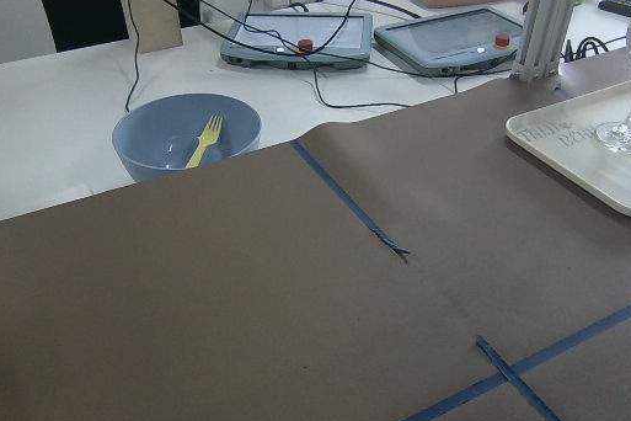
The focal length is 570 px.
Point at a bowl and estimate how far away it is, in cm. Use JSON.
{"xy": [155, 138], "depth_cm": 80.8}
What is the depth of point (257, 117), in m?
0.778
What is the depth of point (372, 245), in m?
0.574
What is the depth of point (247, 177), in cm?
66.2
